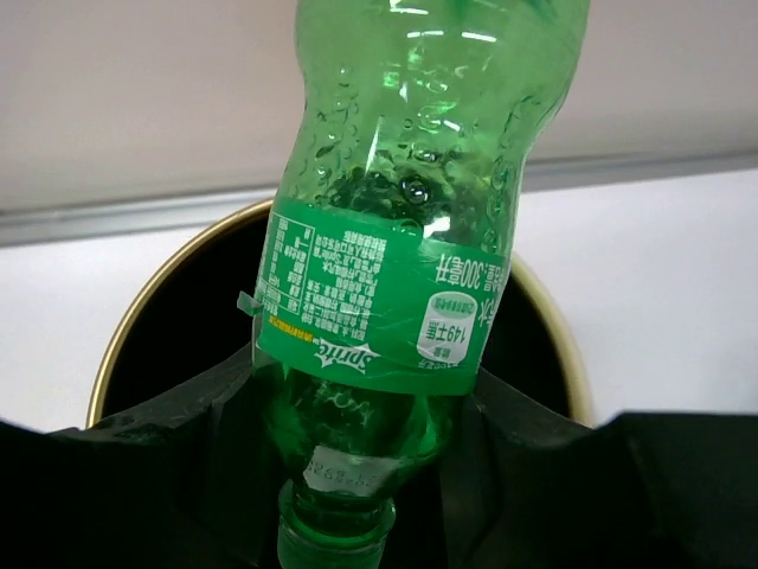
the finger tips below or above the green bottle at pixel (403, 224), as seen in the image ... below
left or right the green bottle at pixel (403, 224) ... right
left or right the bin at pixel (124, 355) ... left
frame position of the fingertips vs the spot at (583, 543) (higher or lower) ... higher
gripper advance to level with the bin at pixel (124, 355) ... 32 millimetres
